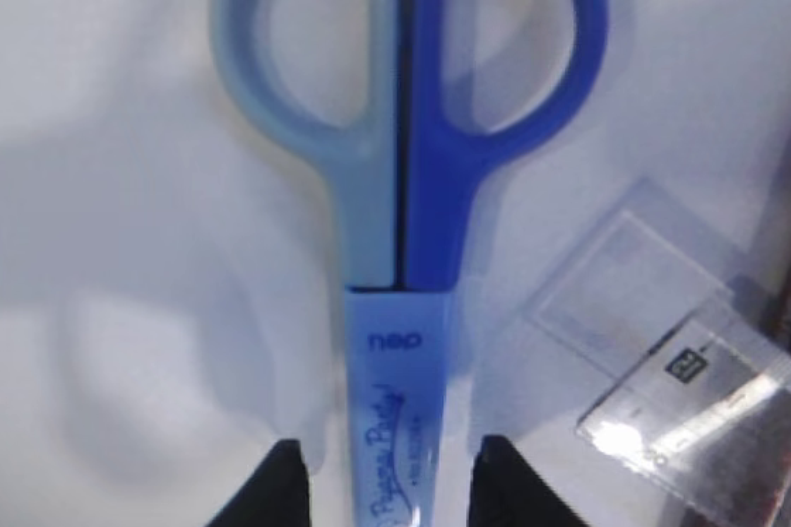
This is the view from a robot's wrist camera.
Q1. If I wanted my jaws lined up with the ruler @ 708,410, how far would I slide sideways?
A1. Looks like 2.0 inches to the right.

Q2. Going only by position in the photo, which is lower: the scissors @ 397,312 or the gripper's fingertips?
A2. The gripper's fingertips are lower in the photo.

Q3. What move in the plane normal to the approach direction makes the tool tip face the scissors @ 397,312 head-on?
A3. Shift 0.1 inches to the right and 1.1 inches up.

